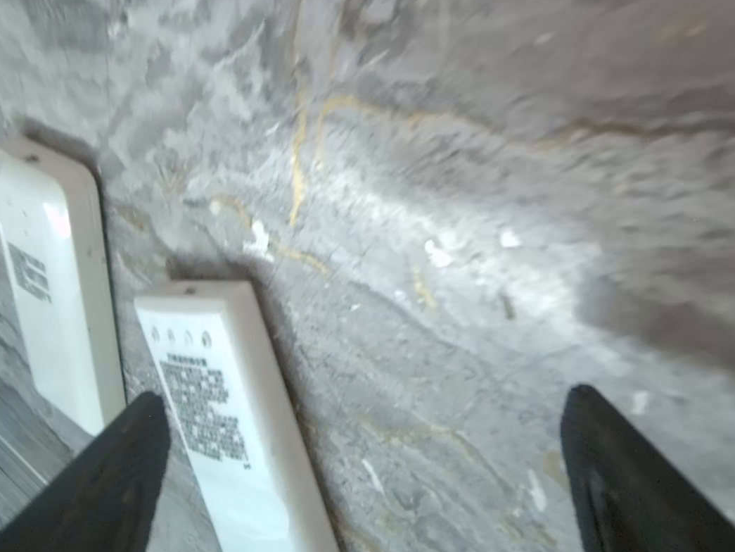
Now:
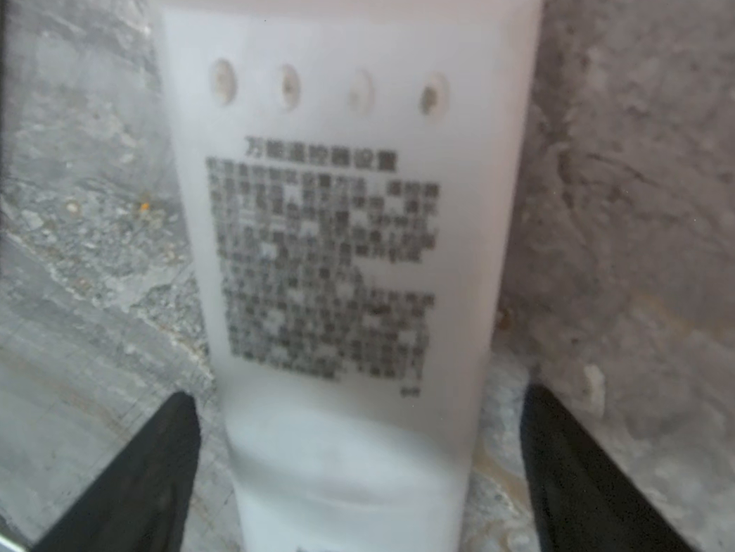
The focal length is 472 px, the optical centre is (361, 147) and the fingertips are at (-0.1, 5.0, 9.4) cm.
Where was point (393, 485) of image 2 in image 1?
[263, 523]
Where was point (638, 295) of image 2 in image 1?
[360, 416]
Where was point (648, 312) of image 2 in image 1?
[368, 426]
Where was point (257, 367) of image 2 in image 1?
[196, 453]
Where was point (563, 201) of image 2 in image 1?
[310, 368]
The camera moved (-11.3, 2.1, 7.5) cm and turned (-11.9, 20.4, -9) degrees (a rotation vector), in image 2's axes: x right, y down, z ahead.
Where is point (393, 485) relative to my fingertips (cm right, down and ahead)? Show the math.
Same point in image 1: (263, 523)
Lens distortion: small
With the camera's turn undone = (263, 523) rotated by (11.9, -20.4, 9) degrees = (38, 396)
Shift in x = 38 - 393 = -355 px
Pixels from centre = 38 - 361 = -323 px
Depth = (focal length * move right - pixels from centre * move ahead) / shift = (472 * (-11.3) - (-323) * 7.5) / (-355) = (-5333.6 - (-2422.5)) / (-355) = -2911.1 / (-355) = 8.2 cm
Right of the camera: about 0.6 cm
Down from the camera: about 5.5 cm
Offset = (right, down, depth) - fingertips = (0.6, 5.5, 8.2) - (-0.1, 5.0, 9.4) = (0.7, 0.5, -1.2) cm
Between the fingers? yes
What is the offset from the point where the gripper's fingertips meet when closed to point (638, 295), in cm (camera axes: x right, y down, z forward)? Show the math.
Same point in image 1: (360, 416)
Lens distortion: small
With the camera's turn undone = (360, 416) rotated by (11.9, -20.4, 9) degrees = (157, 297)
Shift in x = 157 - 638 = -481 px
Pixels from centre = 157 - 361 = -204 px
Depth = (focal length * move right - pixels from centre * move ahead) / shift = (472 * (-11.3) - (-204) * 7.5) / (-481) = (-5333.6 - (-1530)) / (-481) = -3803.6 / (-481) = 7.9 cm
Right of the camera: about 4.7 cm
Down from the camera: about 2.3 cm
Offset = (right, down, depth) - fingertips = (4.7, 2.3, 7.9) - (-0.1, 5.0, 9.4) = (4.8, -2.7, -1.5) cm
Between the fingers? no
